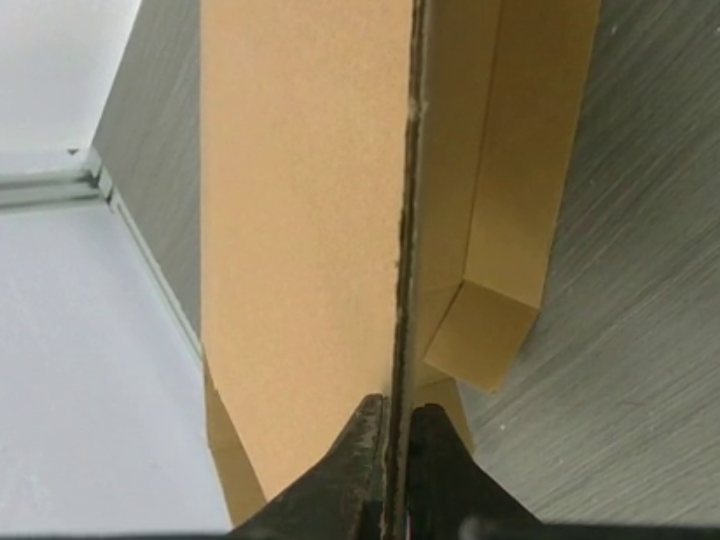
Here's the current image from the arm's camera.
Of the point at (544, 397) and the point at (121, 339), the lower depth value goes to the point at (544, 397).
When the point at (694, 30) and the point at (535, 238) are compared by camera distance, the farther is the point at (535, 238).
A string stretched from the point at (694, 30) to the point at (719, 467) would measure 21.9 cm.
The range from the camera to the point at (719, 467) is 37.6 cm.
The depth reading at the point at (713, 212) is 35.9 cm.
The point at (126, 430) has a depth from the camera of 75.3 cm.
